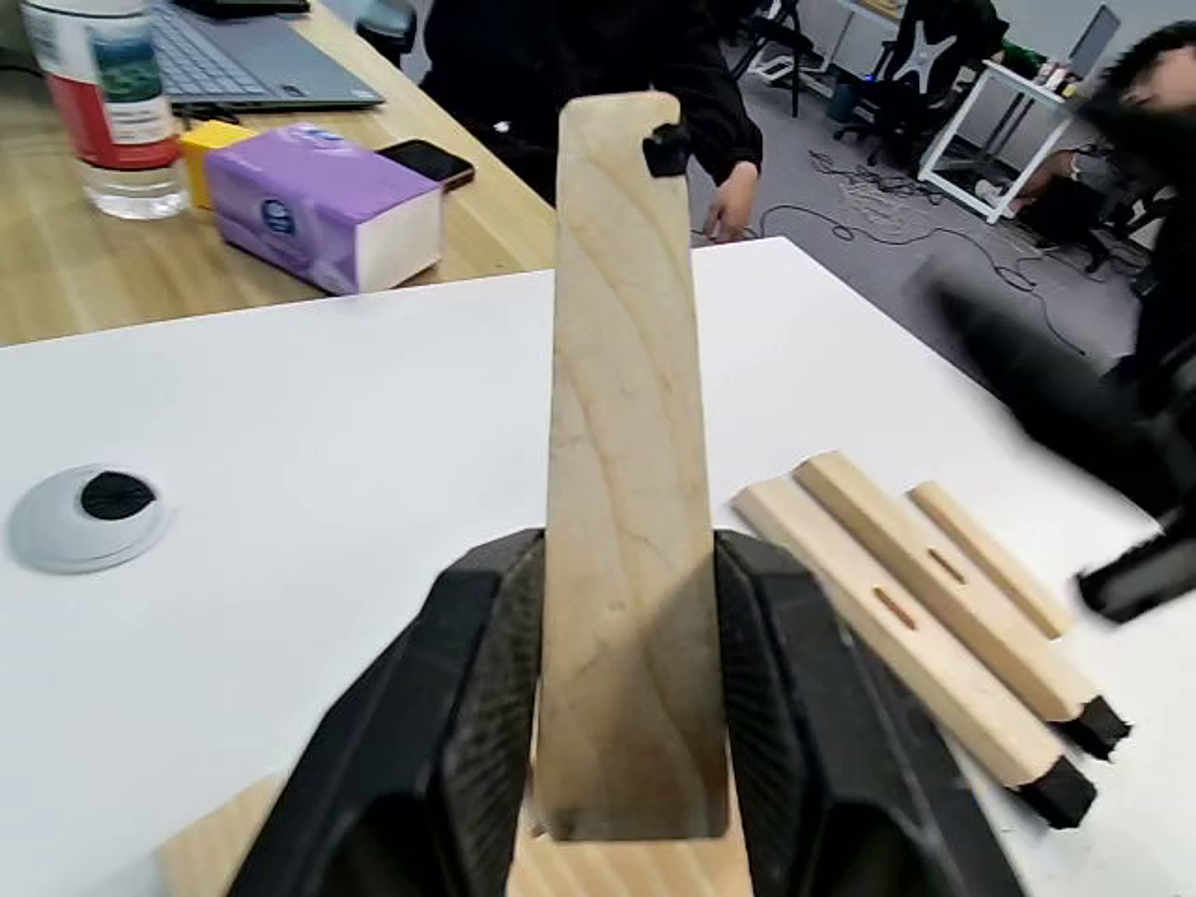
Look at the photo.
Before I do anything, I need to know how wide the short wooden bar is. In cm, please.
3
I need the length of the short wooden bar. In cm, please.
14
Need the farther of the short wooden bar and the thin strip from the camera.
thin strip
